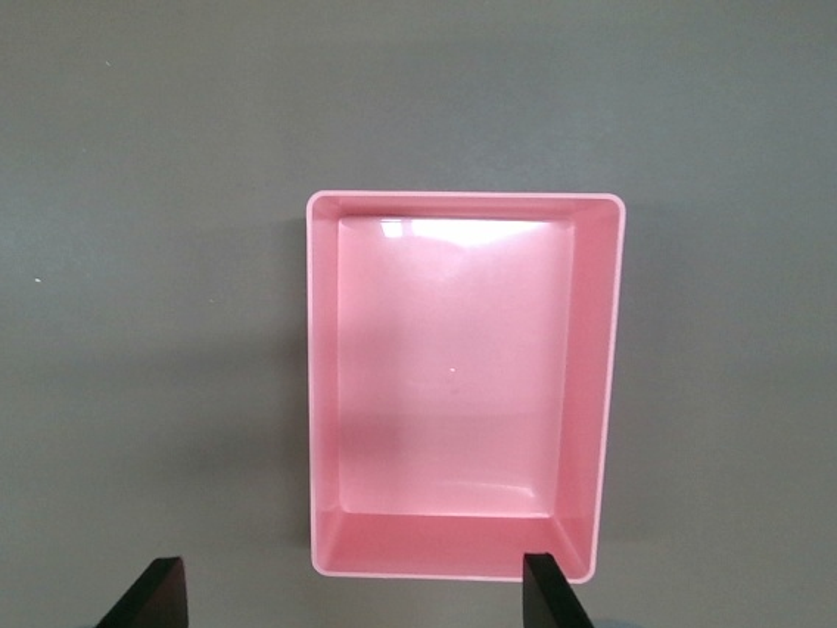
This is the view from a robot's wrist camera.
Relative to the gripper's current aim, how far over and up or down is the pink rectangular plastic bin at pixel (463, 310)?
81 mm to the right / 59 mm up
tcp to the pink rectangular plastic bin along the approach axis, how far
about 387 mm
